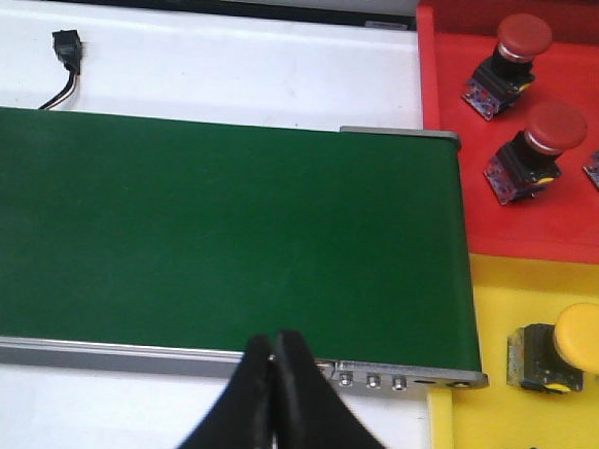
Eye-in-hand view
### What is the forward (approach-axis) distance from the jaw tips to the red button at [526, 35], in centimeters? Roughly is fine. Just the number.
29

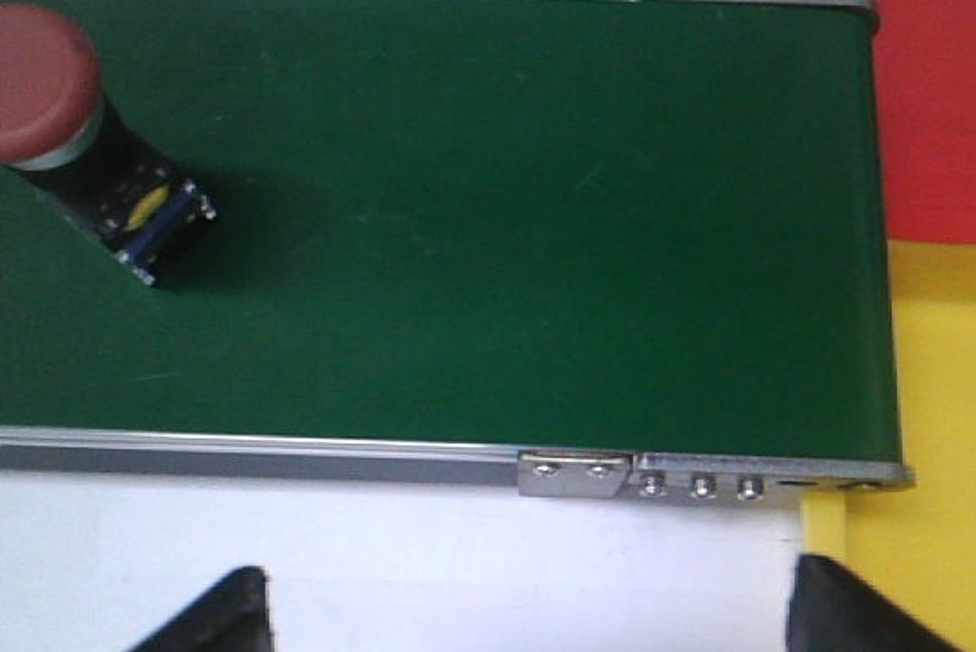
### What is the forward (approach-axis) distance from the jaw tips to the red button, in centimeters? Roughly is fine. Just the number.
10

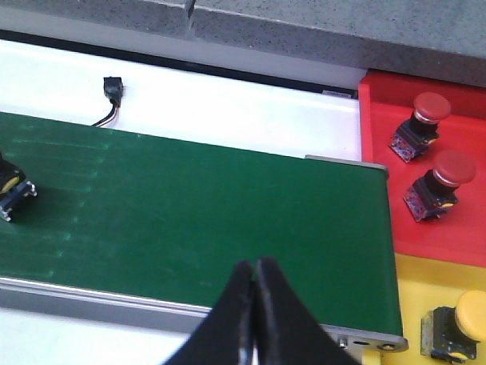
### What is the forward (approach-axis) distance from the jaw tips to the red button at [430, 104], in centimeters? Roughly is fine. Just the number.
31

